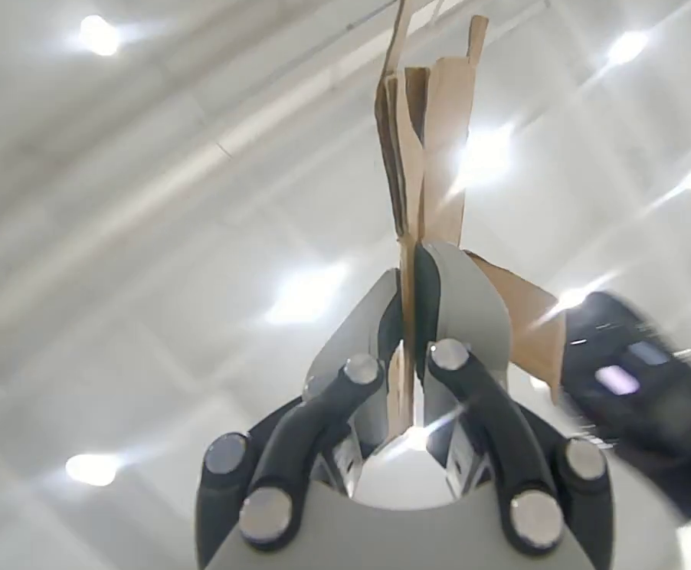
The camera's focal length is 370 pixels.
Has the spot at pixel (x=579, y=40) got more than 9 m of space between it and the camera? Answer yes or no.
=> no
